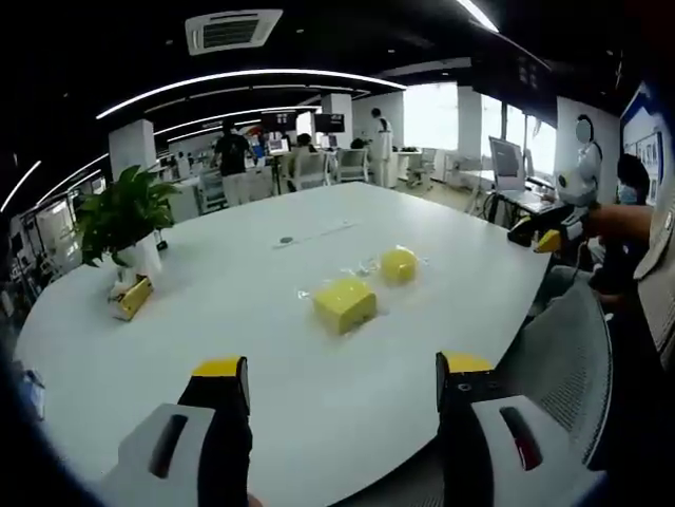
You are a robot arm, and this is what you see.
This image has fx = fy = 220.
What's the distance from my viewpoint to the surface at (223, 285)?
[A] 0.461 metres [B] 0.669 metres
[A] 0.461 metres
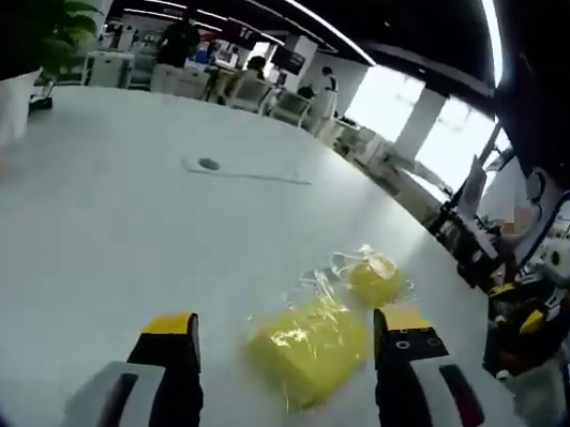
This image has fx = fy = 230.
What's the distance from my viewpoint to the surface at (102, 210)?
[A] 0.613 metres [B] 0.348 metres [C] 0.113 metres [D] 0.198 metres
[D] 0.198 metres
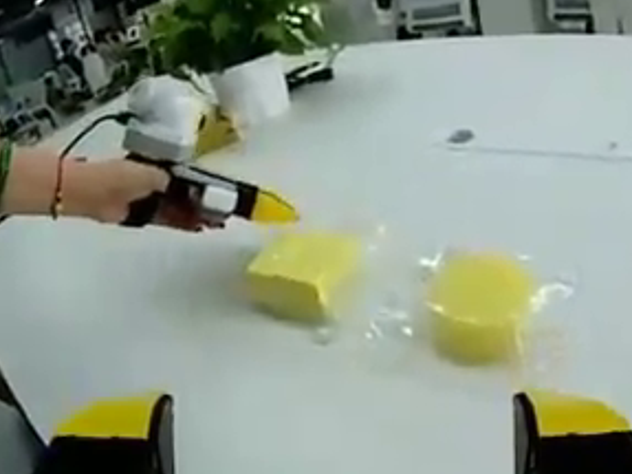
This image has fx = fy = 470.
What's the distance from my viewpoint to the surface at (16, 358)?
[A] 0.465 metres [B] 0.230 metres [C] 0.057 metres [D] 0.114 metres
[A] 0.465 metres
